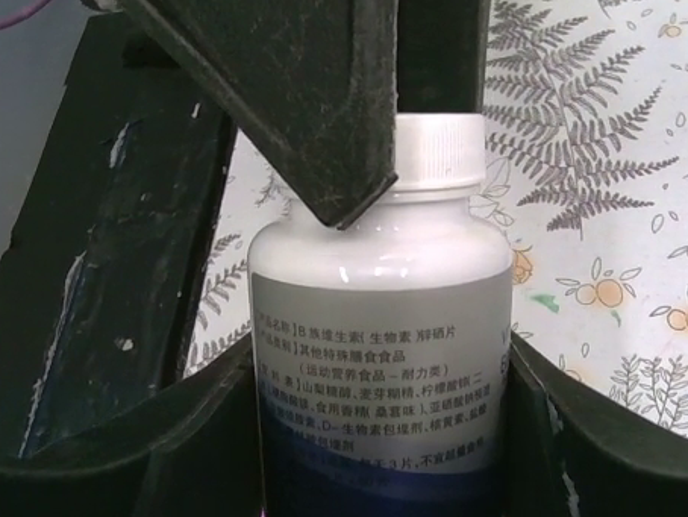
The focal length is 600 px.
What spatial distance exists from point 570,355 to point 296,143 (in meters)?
0.196

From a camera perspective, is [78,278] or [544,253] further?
[78,278]

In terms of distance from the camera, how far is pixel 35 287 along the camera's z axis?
0.339 metres

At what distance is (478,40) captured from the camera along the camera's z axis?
0.324 ft

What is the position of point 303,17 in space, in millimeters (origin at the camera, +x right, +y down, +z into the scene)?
(-5, -34, 83)

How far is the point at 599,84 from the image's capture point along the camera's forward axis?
0.982 feet

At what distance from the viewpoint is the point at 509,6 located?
33.8 cm

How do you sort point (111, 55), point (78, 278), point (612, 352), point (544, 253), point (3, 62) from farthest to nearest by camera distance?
point (3, 62) > point (111, 55) > point (78, 278) > point (544, 253) > point (612, 352)

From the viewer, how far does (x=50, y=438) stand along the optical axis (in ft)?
0.972

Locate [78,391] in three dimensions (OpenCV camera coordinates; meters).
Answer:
(-0.132, 0.066, 0.305)

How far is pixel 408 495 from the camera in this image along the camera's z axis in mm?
99

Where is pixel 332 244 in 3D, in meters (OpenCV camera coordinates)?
(-0.002, -0.002, 0.095)

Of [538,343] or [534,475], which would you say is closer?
[534,475]

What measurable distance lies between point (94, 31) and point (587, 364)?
0.392 m

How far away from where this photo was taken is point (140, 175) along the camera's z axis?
35.9cm

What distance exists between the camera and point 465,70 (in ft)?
0.319

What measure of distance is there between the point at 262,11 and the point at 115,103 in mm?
340

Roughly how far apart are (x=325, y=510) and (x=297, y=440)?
0.013 meters

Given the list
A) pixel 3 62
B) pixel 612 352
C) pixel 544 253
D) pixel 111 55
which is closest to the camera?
pixel 612 352

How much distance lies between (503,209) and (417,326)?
0.204m

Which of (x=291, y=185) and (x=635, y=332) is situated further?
(x=635, y=332)

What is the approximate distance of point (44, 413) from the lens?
11.93 inches

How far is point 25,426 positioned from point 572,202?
0.286 meters
